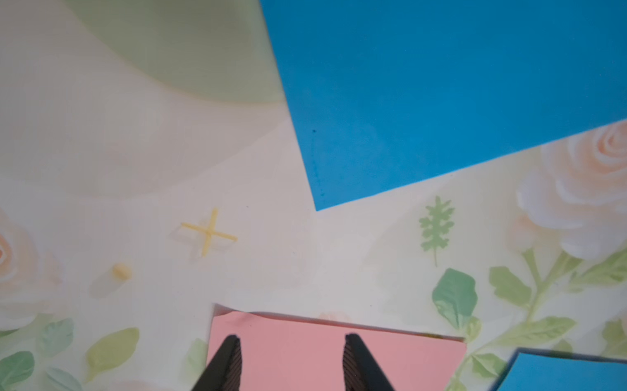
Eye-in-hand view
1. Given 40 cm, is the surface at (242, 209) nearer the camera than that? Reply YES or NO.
YES
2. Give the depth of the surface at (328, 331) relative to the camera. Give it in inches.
7.8 in
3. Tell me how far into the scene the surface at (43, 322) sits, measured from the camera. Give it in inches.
7.1 in
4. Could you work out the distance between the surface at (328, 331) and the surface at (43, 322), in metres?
0.197 m
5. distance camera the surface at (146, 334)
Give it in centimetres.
19.0 cm
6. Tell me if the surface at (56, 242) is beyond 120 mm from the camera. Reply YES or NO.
YES
